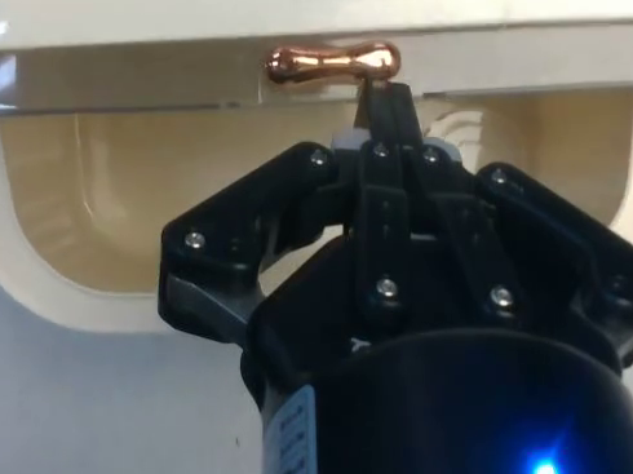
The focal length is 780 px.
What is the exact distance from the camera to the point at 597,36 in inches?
10.83

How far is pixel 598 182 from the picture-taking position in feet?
1.411

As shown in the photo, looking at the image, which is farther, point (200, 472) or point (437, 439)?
point (200, 472)

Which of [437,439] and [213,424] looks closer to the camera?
[437,439]

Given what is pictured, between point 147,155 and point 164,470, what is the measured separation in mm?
218

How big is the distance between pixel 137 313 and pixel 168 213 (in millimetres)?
138

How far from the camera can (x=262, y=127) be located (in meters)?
0.508

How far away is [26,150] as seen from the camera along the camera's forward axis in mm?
417

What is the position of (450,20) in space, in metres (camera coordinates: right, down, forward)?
(0.043, -0.070, 0.256)

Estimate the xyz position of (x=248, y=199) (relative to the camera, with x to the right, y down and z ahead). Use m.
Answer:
(-0.015, -0.008, 0.168)

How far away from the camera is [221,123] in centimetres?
50.8

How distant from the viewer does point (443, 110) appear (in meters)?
0.504

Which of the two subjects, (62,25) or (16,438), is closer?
(62,25)

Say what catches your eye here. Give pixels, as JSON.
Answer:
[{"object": "handle", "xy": [330, 62]}]

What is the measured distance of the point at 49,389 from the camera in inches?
20.98

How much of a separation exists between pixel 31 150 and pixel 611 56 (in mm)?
297

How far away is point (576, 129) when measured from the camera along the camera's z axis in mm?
460
